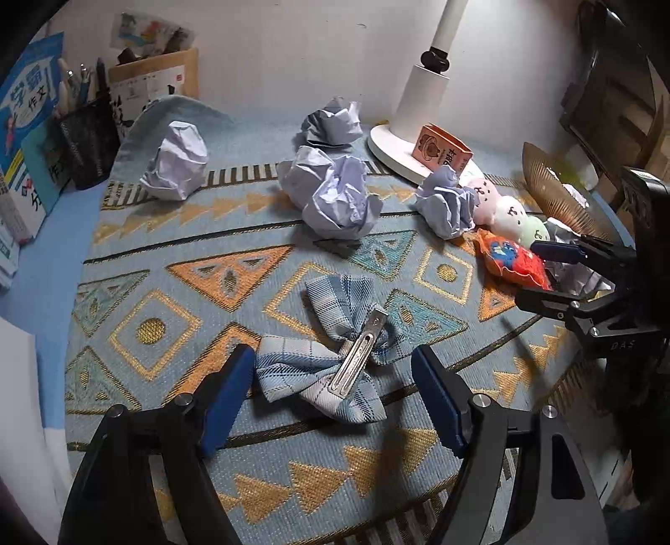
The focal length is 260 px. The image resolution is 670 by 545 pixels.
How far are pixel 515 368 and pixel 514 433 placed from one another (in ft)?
0.36

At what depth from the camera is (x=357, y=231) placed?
0.15 m

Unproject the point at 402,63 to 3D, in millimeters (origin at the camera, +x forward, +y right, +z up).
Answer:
(246, 94, 291)

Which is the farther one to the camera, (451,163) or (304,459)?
(451,163)

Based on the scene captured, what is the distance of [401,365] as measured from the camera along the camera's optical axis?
0.433 ft

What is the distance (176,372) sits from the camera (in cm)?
10.7

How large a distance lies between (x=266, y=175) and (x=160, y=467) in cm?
22.7

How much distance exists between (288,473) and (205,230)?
0.16 metres

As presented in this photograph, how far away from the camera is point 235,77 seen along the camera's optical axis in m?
0.21

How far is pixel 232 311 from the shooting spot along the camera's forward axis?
13.3 cm

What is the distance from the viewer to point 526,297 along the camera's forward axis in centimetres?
14.4

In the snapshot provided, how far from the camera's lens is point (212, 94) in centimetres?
21.6

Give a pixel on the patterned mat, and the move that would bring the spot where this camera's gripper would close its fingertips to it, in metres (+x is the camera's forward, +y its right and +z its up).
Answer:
(189, 268), offset (0.013, -0.089, 0.042)

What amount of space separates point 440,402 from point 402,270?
10.6 cm

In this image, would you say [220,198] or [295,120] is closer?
[220,198]

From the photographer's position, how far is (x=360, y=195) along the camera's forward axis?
15.1 cm

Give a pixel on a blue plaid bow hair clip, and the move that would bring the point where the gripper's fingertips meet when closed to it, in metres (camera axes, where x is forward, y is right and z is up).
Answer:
[318, 369], offset (-0.020, -0.006, -0.006)

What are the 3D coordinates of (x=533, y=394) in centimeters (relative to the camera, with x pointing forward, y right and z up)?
(12.9, 14.5, -8.2)

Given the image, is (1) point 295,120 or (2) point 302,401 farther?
(1) point 295,120
